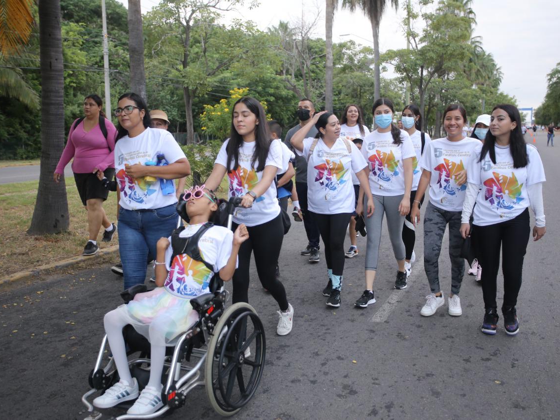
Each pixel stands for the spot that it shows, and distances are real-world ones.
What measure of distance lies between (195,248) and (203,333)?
523mm

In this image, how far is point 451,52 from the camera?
30.1 metres

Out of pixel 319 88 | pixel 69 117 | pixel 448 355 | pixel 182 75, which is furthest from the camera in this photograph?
pixel 319 88

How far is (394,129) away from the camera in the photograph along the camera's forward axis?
5.20 meters

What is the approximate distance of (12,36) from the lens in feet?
20.2

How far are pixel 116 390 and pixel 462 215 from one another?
3098 mm

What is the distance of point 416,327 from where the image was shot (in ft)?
14.6

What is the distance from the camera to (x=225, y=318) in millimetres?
2919

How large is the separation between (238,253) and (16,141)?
99.2ft

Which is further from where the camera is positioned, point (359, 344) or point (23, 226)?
point (23, 226)

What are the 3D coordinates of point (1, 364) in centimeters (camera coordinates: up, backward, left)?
(-121, -383, 218)

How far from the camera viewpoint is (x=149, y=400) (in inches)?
108

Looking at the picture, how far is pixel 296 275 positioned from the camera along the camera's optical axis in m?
6.13

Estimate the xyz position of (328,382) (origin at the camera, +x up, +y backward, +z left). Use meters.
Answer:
(-1.22, -3.49, -0.35)

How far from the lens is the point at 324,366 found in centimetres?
372

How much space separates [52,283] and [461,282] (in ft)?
15.0

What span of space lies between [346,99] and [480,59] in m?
38.4

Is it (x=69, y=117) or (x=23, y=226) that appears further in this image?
(x=69, y=117)

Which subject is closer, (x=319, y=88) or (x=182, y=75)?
(x=182, y=75)

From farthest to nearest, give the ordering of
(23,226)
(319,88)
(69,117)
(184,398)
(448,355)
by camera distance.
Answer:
(319,88) > (69,117) > (23,226) > (448,355) > (184,398)

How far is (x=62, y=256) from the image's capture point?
256 inches

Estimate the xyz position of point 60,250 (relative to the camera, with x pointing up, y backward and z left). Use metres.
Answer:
(-0.56, -6.72, 3.01)

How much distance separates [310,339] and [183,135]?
41.9 m
